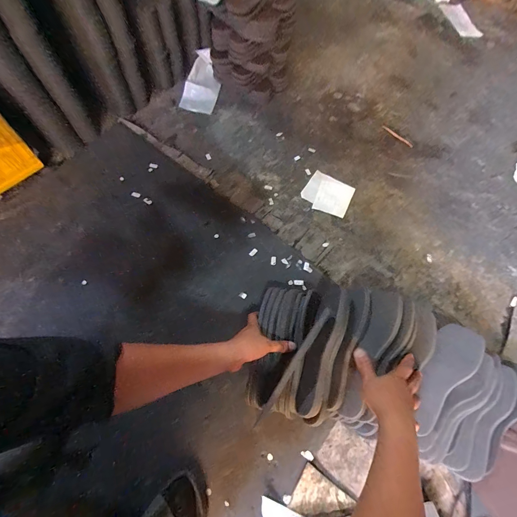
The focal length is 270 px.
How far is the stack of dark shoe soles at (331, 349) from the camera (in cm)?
53.1
